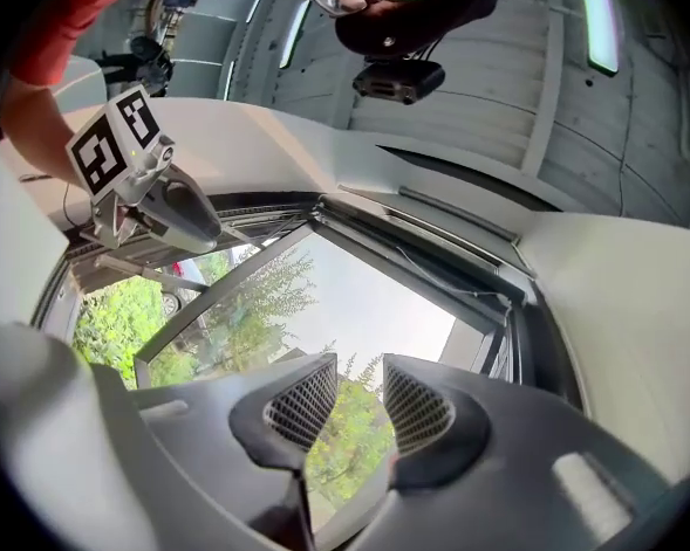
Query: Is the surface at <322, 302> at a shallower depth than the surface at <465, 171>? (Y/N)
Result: Y
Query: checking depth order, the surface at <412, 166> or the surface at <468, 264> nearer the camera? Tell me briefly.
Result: Should be the surface at <468, 264>.
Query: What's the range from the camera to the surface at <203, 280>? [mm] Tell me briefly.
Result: 460 millimetres from the camera.
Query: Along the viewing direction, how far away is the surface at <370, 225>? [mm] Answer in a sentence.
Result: It's about 508 millimetres away.
